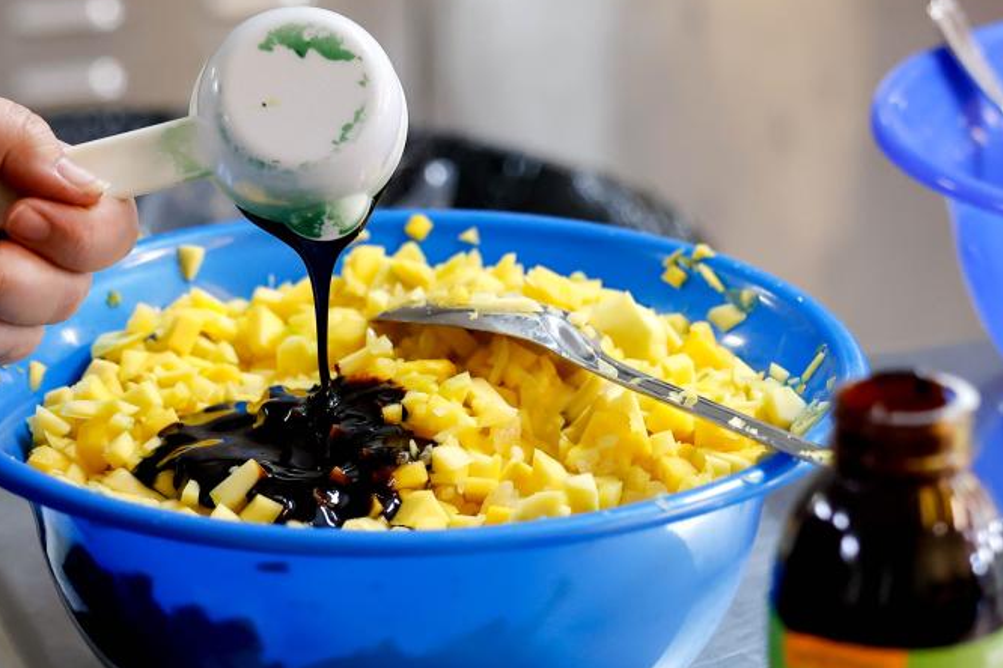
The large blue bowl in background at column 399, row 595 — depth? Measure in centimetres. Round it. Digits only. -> 99
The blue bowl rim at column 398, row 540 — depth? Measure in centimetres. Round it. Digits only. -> 97
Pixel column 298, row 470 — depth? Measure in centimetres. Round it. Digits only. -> 107
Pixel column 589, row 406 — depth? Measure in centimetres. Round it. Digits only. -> 111
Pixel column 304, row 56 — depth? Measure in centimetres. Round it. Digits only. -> 105
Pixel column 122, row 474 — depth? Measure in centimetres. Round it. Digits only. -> 109
